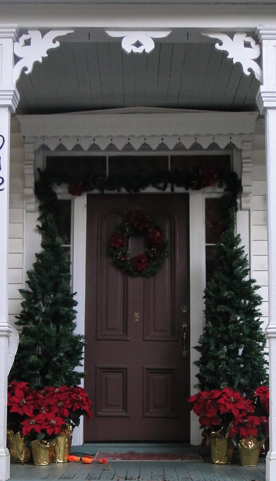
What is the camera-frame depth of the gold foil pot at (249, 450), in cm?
442.2
